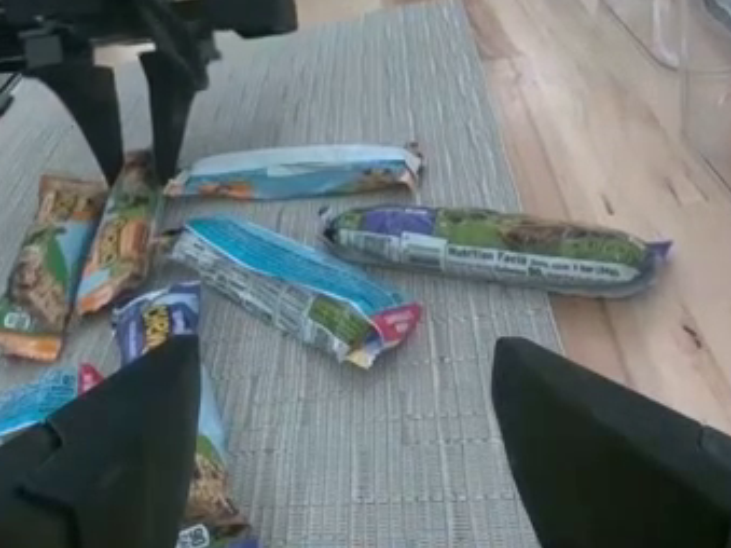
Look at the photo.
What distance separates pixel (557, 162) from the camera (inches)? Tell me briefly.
13.6 in, roughly.

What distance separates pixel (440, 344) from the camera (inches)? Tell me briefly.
10.6 in, roughly.

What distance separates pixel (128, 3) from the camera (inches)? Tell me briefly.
12.1 in, roughly.

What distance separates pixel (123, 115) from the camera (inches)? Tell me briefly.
18.7 in, roughly.

